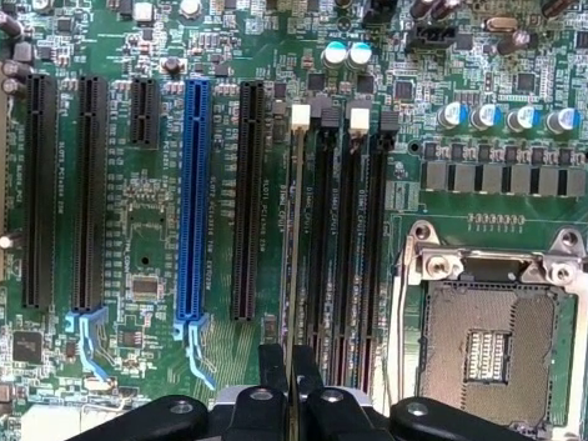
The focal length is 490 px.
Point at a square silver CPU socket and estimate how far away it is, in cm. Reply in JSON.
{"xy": [492, 354], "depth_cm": 18.9}
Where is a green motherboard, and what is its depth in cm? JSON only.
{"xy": [137, 241], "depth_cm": 19.5}
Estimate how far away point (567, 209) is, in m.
0.187
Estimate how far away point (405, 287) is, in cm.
19.0
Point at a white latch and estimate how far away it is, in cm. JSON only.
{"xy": [301, 111], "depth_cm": 17.2}
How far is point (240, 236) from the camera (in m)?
0.188
